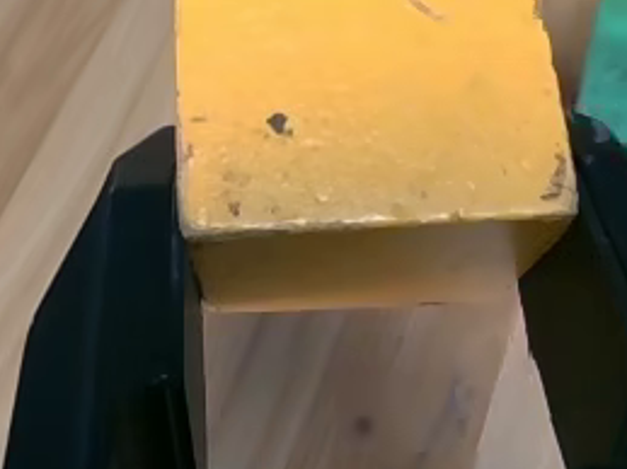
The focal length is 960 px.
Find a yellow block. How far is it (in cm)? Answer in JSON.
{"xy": [376, 158], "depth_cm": 9.5}
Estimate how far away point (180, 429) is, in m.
0.084
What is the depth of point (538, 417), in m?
0.209
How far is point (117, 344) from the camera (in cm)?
8.5
